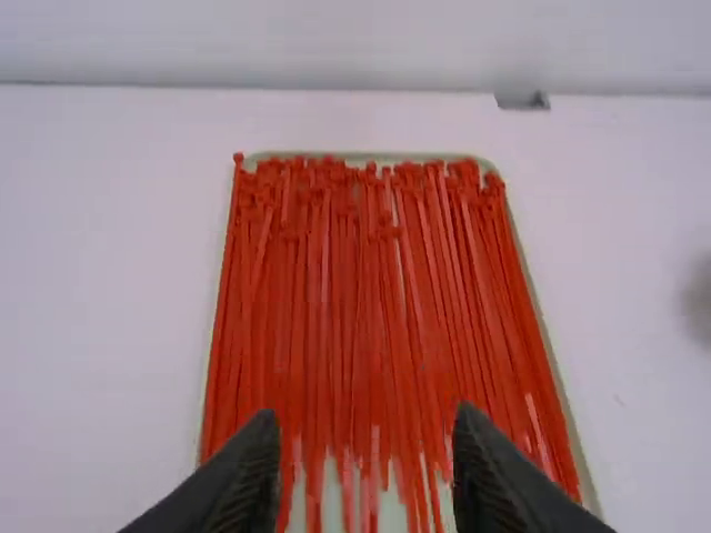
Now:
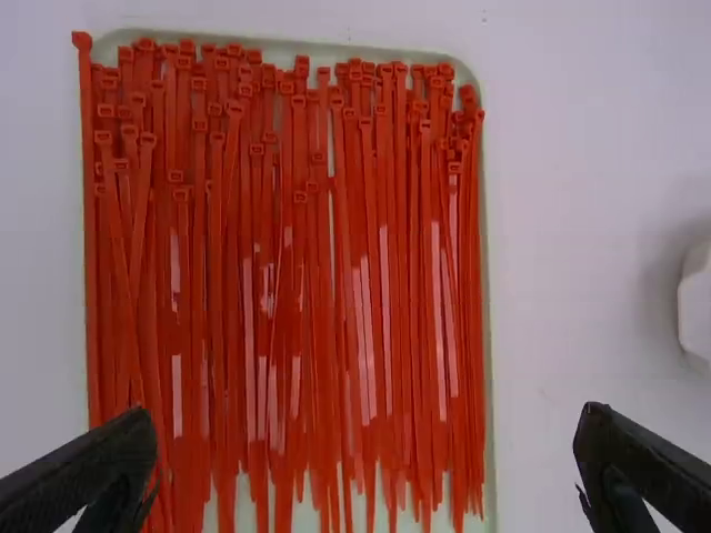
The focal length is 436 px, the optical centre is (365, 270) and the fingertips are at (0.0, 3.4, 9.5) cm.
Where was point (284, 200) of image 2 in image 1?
[363, 241]
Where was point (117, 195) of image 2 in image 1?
[247, 235]
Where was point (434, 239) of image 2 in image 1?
[482, 265]
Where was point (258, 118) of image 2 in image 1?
[343, 196]
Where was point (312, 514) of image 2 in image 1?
[398, 507]
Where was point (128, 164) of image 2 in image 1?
[257, 217]
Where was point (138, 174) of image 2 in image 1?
[263, 223]
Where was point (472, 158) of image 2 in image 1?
[502, 210]
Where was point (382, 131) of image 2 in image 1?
[431, 199]
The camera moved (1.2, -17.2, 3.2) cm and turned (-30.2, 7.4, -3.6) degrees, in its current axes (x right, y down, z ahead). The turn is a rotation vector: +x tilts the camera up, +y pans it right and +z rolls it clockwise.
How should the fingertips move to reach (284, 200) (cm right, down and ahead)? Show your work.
Match in image 1: (363, 241)
Lens distortion: small
With the camera's turn undone = (363, 241) rotated by (30.2, -7.4, 3.6) degrees = (309, -28)
Disparity in y = -28 - 200 = -228 px
Pixels from centre = -28 - 270 = -298 px
Depth = (focal length × move down - pixels from centre × move ahead) / disparity = (436 × (-17.2) - (-298) × 3.2) / (-228) = (-7499.2 - (-953.6)) / (-228) = -6545.6 / (-228) = 28.7 cm
Right of the camera = (x - centre x) × depth / focal length = (284 - 365) × 28.7 / 436 = -5.3 cm
Down from the camera = (y - centre y) × depth / focal length = (200 - 270) × 28.7 / 436 = -4.6 cm
From the fingertips = (right, down, depth) - fingertips = (-5.3, -4.6, 28.7) - (0.0, 3.4, 9.5) = (-5.3, -8.0, 19.2) cm
Between the fingers? no
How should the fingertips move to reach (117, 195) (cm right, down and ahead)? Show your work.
Match in image 1: (247, 235)
Lens distortion: small
With the camera's turn undone = (247, 235) rotated by (30.2, -7.4, 3.6) degrees = (159, -56)
Disparity in y = -56 - 195 = -251 px
Pixels from centre = -56 - 270 = -326 px
Depth = (focal length × move down - pixels from centre × move ahead) / disparity = (436 × (-17.2) - (-326) × 3.2) / (-251) = (-7499.2 - (-1043.2)) / (-251) = -6456 / (-251) = 25.7 cm
Right of the camera ≈ -14.8 cm
Down from the camera ≈ -4.5 cm
From the fingertips = (right, down, depth) - fingertips = (-14.8, -4.5, 25.7) - (0.0, 3.4, 9.5) = (-14.8, -7.9, 16.2) cm
Between the fingers? no
